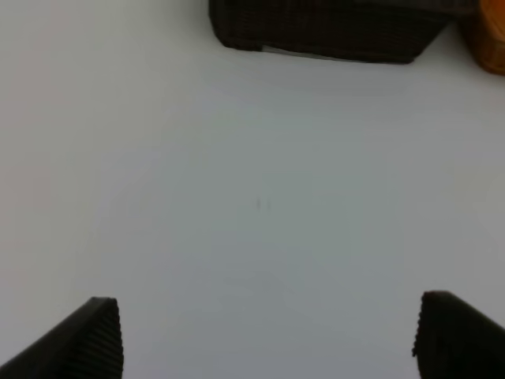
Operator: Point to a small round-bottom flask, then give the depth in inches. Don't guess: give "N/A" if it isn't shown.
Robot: N/A
Operator: Give a pixel on a dark basket, and its distance along the optical axis in inches. Don't guess: give "N/A" if it isn't shown.
Robot: 331,32, 20 inches
